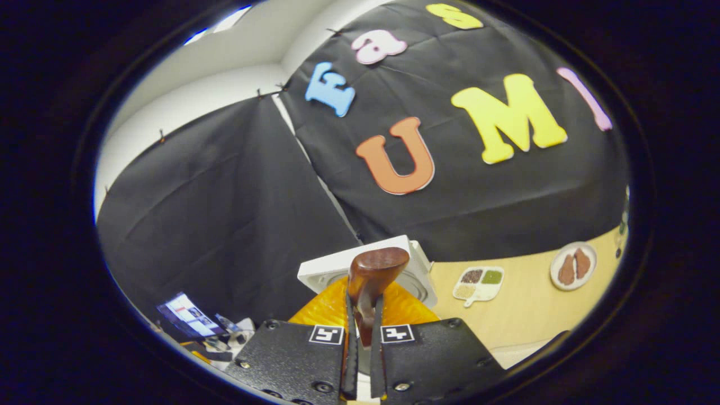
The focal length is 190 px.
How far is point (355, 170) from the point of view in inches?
31.58

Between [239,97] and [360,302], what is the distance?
1430mm

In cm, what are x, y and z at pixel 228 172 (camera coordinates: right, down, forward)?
(-79.9, -23.1, 85.4)

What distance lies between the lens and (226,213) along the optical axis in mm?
885

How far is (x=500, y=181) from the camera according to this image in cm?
47.7

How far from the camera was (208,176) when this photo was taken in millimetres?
805

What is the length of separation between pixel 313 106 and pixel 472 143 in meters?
0.755

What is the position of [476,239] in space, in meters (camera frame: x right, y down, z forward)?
(0.458, 0.148, 0.606)

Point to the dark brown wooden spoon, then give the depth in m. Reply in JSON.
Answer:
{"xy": [374, 270], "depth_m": 0.087}

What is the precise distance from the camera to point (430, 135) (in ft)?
1.874

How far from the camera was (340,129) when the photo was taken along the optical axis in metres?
0.752

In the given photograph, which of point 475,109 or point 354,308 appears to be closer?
point 354,308

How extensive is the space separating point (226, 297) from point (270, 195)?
774 millimetres

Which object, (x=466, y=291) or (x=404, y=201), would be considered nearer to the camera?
(x=466, y=291)

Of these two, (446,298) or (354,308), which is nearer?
(354,308)

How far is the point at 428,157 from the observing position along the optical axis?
0.613 meters

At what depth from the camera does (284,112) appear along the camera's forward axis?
0.824 metres

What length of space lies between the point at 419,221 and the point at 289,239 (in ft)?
2.208
